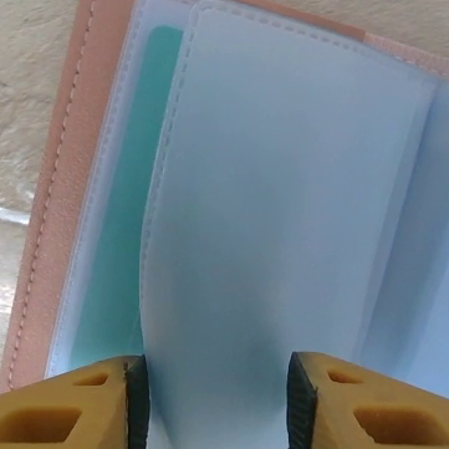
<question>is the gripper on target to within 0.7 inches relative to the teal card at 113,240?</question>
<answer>no</answer>
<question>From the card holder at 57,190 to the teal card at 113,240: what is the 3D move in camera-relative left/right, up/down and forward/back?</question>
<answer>right 0.5 inches, down 0.4 inches, back 0.0 inches</answer>
